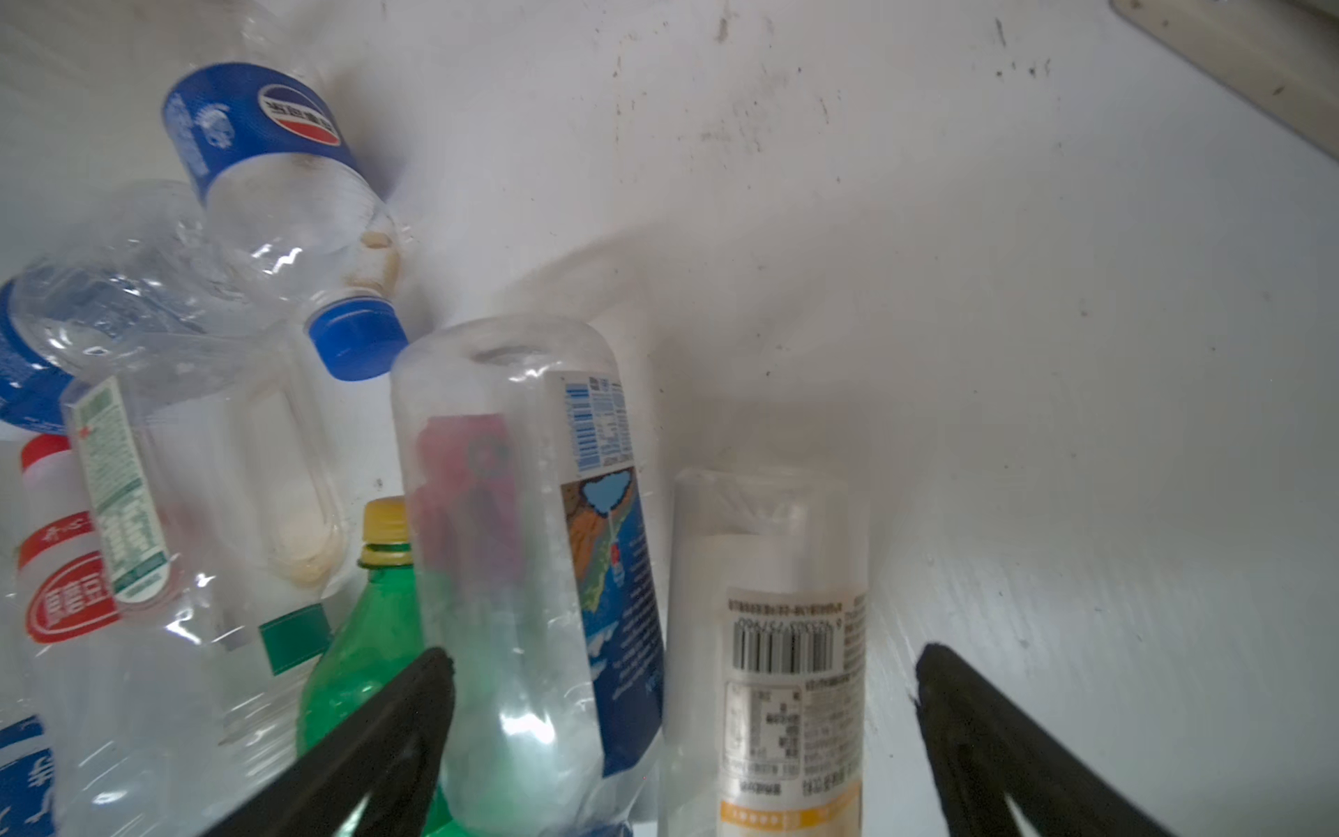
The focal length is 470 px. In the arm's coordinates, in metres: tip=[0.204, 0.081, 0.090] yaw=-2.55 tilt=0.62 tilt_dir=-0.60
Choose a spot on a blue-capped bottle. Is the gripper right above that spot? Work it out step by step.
Blue-capped bottle: pixel (300, 222)
Going straight down, the gripper lands at: (710, 631)
Gap right in the picture ≈ -0.162 m
Gap up in the picture ≈ 0.125 m
Picture right, in the arm's axes = (cos(yaw), sin(yaw)) = (cos(-2.55), sin(-2.55)) = (-0.830, -0.558)
Picture up, in the arm's axes = (-sin(yaw), cos(yaw)) = (0.558, -0.830)
Move = gap right * picture right + gap up * picture up = -0.162 * (-0.830, -0.558) + 0.125 * (0.558, -0.830) = (0.204, -0.013) m
New position = tip + move = (0.204, 0.081) + (0.204, -0.013) = (0.408, 0.068) m
Distance to move = sqrt(0.204^2 + (-0.013)^2) = 0.204 m
Lined up (within 0.02 m)? 0.204 >= 0.02, so no
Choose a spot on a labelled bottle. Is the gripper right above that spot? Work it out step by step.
Labelled bottle: pixel (537, 591)
Going straight down, the gripper lands at: (710, 631)
Gap right in the picture ≈ -0.050 m
Gap up in the picture ≈ 0.006 m
Picture right, in the arm's axes = (cos(yaw), sin(yaw)) = (cos(-2.55), sin(-2.55)) = (-0.830, -0.558)
Picture up, in the arm's axes = (-sin(yaw), cos(yaw)) = (0.558, -0.830)
Move = gap right * picture right + gap up * picture up = -0.050 * (-0.830, -0.558) + 0.006 * (0.558, -0.830) = (0.045, 0.023) m
New position = tip + move = (0.204, 0.081) + (0.045, 0.023) = (0.249, 0.104) m
Distance to move = sqrt(0.045^2 + 0.023^2) = 0.051 m
Lined up (within 0.02 m)? 0.051 >= 0.02, so no
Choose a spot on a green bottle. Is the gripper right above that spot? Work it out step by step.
Green bottle: pixel (379, 640)
Going straight down, the gripper lands at: (710, 631)
Gap right in the picture ≈ -0.118 m
Gap up in the picture ≈ -0.017 m
Picture right, in the arm's axes = (cos(yaw), sin(yaw)) = (cos(-2.55), sin(-2.55)) = (-0.830, -0.558)
Picture up, in the arm's axes = (-sin(yaw), cos(yaw)) = (0.558, -0.830)
Move = gap right * picture right + gap up * picture up = -0.118 * (-0.830, -0.558) + (-0.017) * (0.558, -0.830) = (0.088, 0.080) m
New position = tip + move = (0.204, 0.081) + (0.088, 0.080) = (0.292, 0.161) m
Distance to move = sqrt(0.088^2 + 0.080^2) = 0.119 m
Lined up (within 0.02 m)? 0.119 >= 0.02, so no
